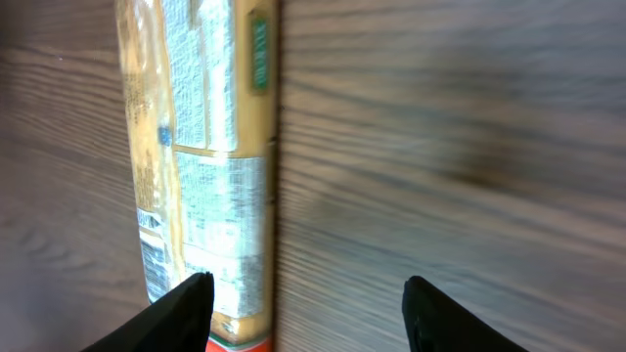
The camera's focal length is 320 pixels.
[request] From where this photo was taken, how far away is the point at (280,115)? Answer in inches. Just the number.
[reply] 6.0
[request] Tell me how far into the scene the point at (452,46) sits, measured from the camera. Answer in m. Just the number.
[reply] 0.116
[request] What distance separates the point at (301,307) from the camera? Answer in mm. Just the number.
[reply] 172
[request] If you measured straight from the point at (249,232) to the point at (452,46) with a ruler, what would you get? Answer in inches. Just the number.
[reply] 4.5
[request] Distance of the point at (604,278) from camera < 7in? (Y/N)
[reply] Y
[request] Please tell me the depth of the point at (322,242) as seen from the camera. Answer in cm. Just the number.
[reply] 15.8
